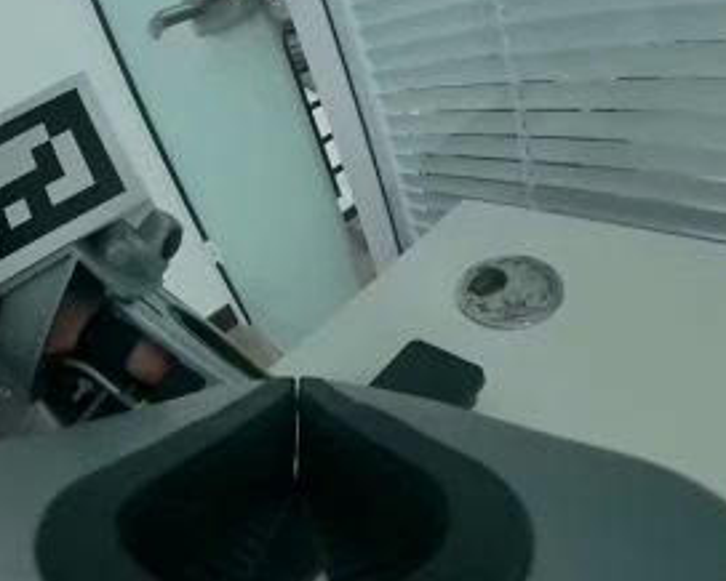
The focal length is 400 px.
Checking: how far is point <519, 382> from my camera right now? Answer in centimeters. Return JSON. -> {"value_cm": 21.9}
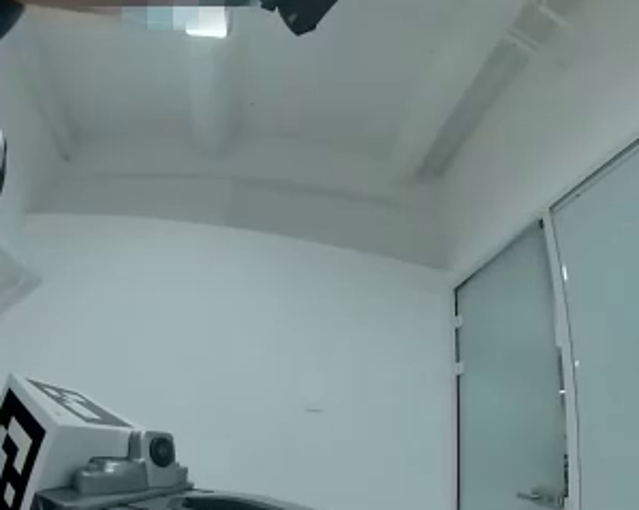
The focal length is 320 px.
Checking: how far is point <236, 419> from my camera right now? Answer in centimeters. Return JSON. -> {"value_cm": 168.2}
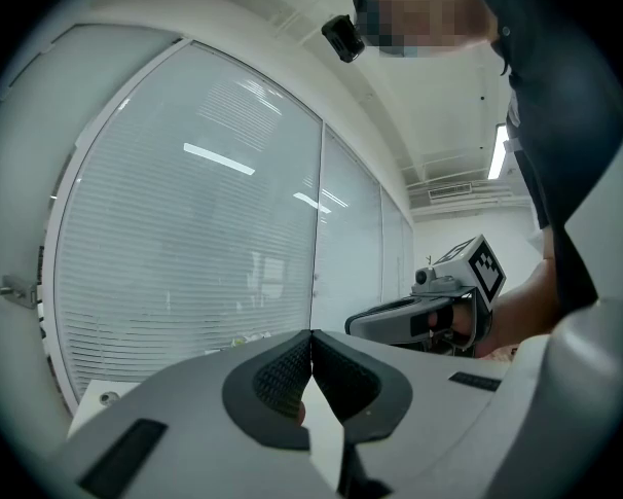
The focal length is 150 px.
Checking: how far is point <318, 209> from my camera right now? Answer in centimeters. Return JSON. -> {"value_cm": 90.7}
